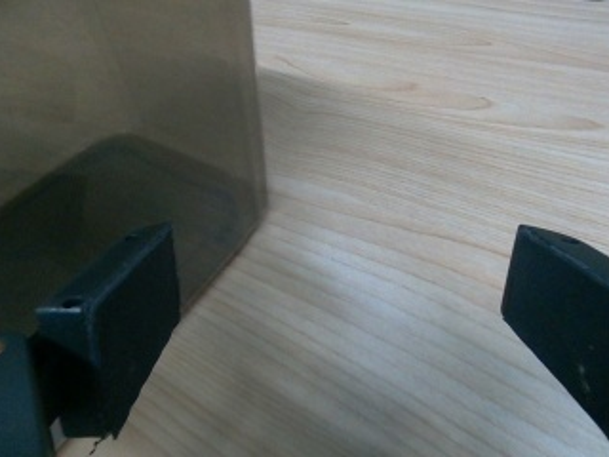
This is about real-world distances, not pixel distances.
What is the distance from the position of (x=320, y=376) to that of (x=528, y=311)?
71mm

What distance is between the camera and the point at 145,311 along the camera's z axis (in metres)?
0.078

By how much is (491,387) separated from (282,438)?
0.067 meters

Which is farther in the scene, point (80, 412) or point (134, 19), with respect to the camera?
point (134, 19)

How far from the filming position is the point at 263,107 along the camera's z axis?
238 millimetres

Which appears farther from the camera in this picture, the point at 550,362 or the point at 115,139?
the point at 115,139

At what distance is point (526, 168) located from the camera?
0.186m

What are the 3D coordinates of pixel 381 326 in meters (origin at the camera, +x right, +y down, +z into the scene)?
(0.027, 0.034, 0.145)

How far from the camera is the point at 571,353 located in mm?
76

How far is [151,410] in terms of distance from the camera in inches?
5.25

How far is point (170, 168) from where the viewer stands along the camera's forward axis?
10.9 centimetres

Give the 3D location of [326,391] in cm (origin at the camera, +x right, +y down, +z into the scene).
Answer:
(0.7, 5.2, 13.3)

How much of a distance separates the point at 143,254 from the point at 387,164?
14.2cm

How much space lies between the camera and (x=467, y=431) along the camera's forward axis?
12.1 cm

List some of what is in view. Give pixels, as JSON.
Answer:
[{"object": "box wall", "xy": [69, 122]}]

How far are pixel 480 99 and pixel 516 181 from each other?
0.205 ft

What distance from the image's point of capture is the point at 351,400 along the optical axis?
0.130 meters
